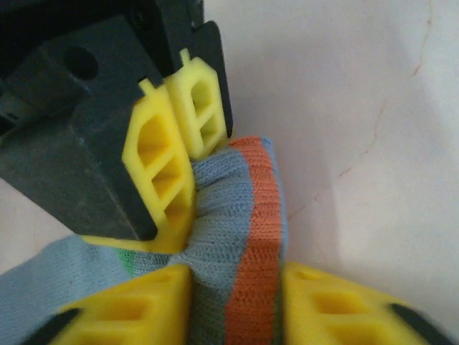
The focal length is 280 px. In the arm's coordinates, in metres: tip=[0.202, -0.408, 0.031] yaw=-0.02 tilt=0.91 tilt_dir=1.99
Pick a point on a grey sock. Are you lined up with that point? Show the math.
Grey sock: pixel (222, 208)
Where the gripper would land, going straight down: (234, 277)
Offset right in the image ≈ 0.005 m, ignoring height (the point only appears left of the landing spot because of the viewpoint)
Offset up in the image ≈ 0.020 m
Image right, in the arm's axes = (cos(yaw), sin(yaw)) = (cos(-0.02), sin(-0.02)) = (1.000, -0.020)
Image up, in the arm's axes = (-sin(yaw), cos(yaw)) = (0.020, 1.000)
Move = offset right × image right + offset up × image up = 0.005 × (1.000, -0.020) + 0.020 × (0.020, 1.000) = (0.005, 0.020) m
Target = tip + move = (0.202, -0.408) + (0.005, 0.020) = (0.207, -0.388) m
Length of the move = √(0.005² + 0.020²) = 0.021 m
Lined up (within 0.02 m)? 0.021 ≥ 0.02, so no
